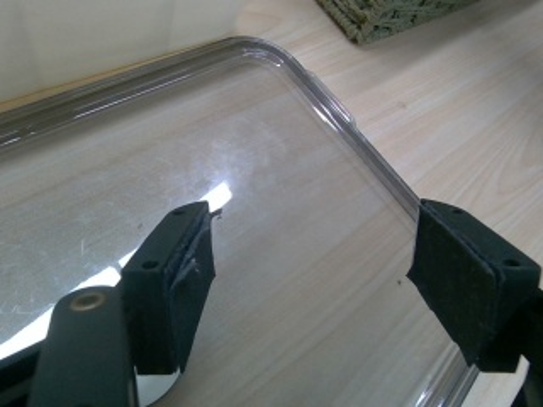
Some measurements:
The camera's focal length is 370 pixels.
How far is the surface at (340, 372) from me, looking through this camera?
Around 14.7 centimeters.
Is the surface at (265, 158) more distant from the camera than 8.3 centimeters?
yes
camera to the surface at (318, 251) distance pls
Depth: 16.6 centimeters.
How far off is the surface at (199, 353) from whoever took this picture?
Looks like 13.3 centimeters.
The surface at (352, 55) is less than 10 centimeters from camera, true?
no
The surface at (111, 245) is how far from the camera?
Its depth is about 13.9 centimeters.
